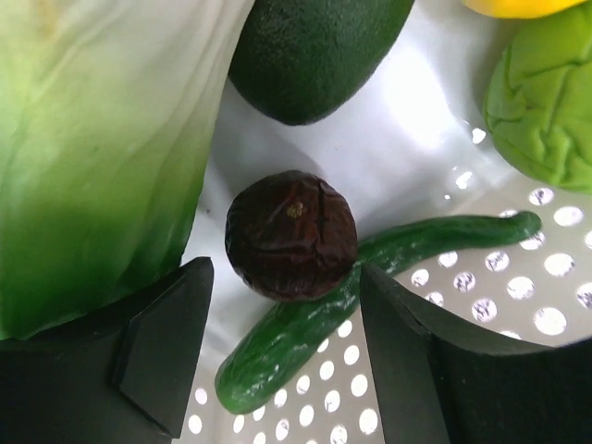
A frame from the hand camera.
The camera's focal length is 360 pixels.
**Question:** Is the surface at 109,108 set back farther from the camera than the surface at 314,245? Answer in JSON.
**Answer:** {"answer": false}

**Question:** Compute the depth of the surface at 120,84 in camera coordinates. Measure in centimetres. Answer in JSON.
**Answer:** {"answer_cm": 7.3}

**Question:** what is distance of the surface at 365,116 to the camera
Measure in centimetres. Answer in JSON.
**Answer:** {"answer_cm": 14.7}

